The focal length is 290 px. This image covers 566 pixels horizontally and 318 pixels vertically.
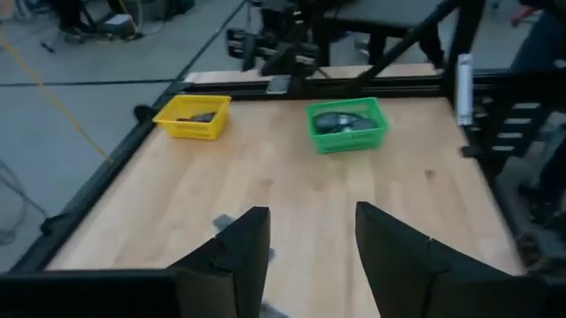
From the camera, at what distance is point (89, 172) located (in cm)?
172.7

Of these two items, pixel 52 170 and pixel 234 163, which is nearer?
pixel 234 163

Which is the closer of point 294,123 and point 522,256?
point 522,256

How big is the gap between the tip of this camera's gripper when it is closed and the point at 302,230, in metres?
0.375

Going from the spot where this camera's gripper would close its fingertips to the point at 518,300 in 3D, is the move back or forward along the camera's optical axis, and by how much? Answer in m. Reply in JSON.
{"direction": "back", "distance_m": 0.070}

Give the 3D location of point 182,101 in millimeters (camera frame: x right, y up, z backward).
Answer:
(-264, 156, -733)

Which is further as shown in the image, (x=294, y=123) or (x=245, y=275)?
(x=294, y=123)

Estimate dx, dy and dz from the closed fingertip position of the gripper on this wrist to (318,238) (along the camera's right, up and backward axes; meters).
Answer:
(0.043, -0.103, -0.349)

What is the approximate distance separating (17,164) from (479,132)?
2518mm

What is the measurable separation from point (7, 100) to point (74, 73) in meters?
0.587

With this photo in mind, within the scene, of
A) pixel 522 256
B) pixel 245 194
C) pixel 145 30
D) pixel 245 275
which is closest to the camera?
pixel 245 275

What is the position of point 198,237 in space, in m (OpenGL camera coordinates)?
(-0.147, -0.127, -0.482)

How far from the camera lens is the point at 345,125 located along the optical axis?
1.966 ft

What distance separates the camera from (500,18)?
9.313 ft

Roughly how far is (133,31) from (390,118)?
3957mm

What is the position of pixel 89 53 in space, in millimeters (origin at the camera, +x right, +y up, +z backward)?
(-2245, 1247, -3248)

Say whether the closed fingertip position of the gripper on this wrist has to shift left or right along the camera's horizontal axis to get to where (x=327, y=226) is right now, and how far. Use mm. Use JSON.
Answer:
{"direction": "right", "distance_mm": 60}

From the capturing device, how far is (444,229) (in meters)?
0.449

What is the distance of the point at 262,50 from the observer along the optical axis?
533 mm

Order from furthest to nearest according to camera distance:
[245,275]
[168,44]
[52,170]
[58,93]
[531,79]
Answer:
1. [168,44]
2. [58,93]
3. [52,170]
4. [531,79]
5. [245,275]

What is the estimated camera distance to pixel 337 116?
622mm

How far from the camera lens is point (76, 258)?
0.474m

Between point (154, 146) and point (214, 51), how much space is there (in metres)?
2.593

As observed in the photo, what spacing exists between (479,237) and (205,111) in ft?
2.084

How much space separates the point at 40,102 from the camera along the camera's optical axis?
8.111 feet

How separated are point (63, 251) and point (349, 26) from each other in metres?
1.046

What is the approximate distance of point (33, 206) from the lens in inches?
62.09
